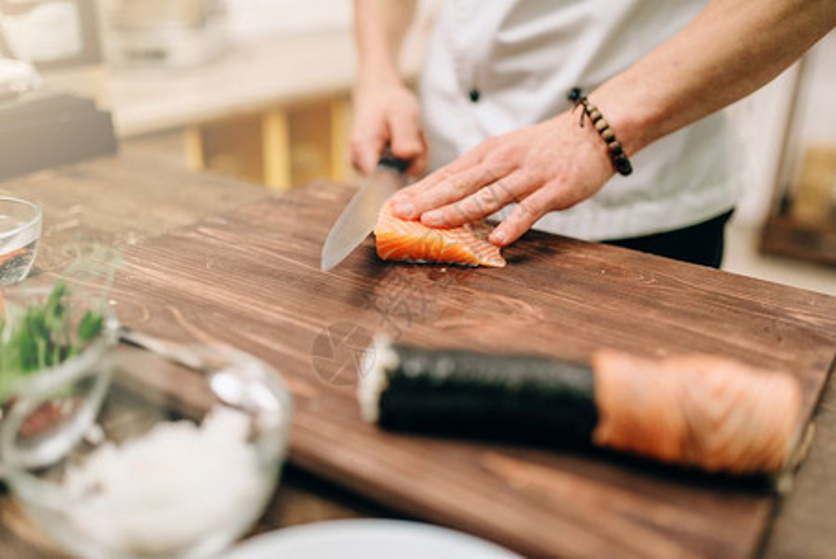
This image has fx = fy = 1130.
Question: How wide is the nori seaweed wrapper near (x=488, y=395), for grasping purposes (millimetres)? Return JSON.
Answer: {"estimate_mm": 42}

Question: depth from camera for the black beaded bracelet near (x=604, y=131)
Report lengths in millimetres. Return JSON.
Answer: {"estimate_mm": 786}

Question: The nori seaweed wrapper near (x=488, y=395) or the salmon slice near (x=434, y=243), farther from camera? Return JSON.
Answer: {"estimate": "salmon slice"}

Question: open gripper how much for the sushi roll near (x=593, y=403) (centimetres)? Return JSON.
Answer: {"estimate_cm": 4.8}

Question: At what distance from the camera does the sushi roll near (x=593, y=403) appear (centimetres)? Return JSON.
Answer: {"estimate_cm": 57.7}

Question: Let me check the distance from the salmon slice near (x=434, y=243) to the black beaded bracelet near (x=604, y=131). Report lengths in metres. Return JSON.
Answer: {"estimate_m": 0.144}

